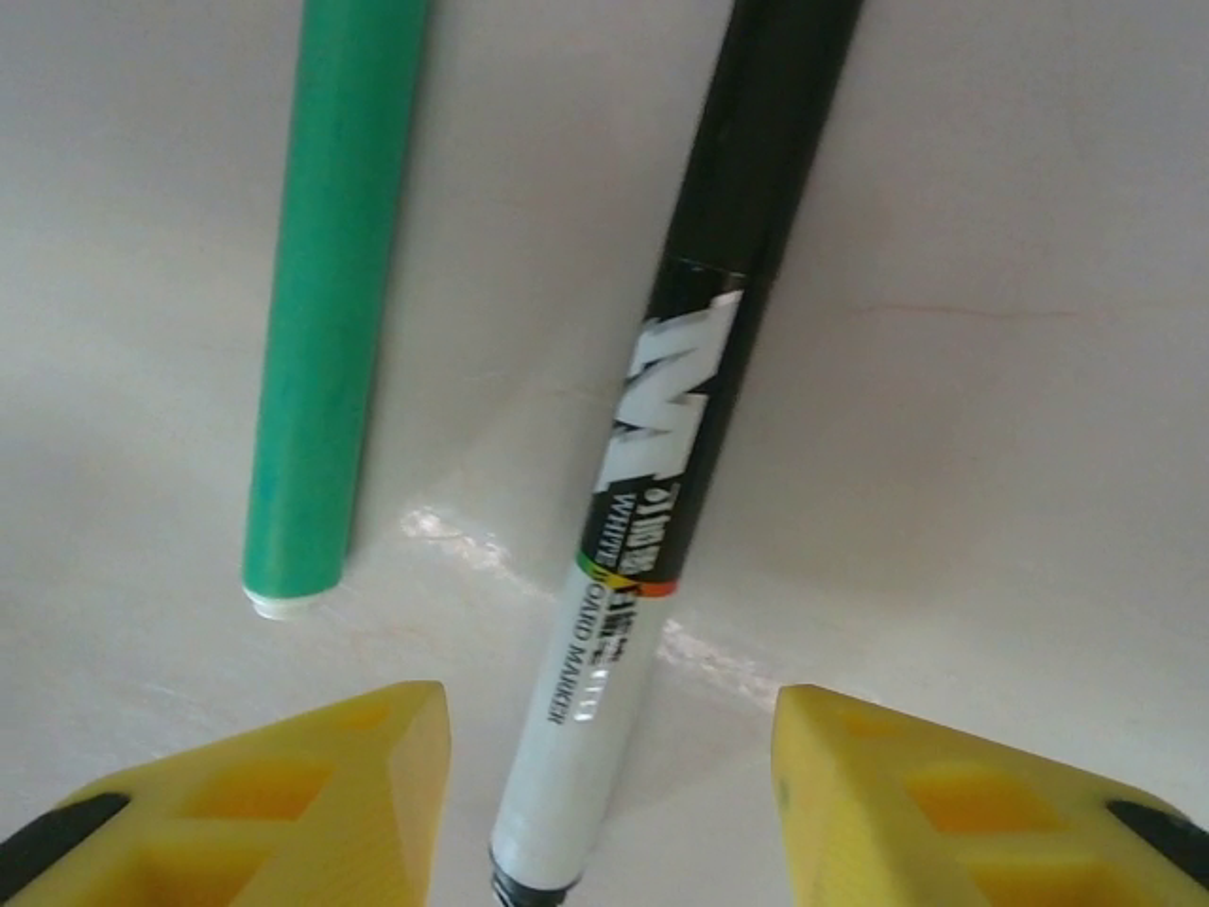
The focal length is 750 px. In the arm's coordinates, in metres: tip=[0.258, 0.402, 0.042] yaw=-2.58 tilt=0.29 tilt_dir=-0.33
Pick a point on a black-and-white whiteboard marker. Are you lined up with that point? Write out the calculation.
Black-and-white whiteboard marker: at (633, 548)
Going straight down, the gripper lands at: (627, 667)
Gap right in the image ≈ 0.001 m
Gap up in the image ≈ 0.019 m
Image right, in the arm's axes = (cos(yaw), sin(yaw)) = (cos(-2.58), sin(-2.58)) = (-0.846, -0.533)
Image up, in the arm's axes = (-sin(yaw), cos(yaw)) = (0.533, -0.846)
Move = gap right × image right + gap up × image up = 0.001 × (-0.846, -0.533) + 0.019 × (0.533, -0.846) = (0.009, -0.017) m
Target = tip + move = (0.258, 0.402) + (0.009, -0.017) = (0.267, 0.385) m
Distance to move = √(0.009² + (-0.017)²) = 0.019 m
Lined up (within 0.02 m)? 0.019 < 0.02, so yes
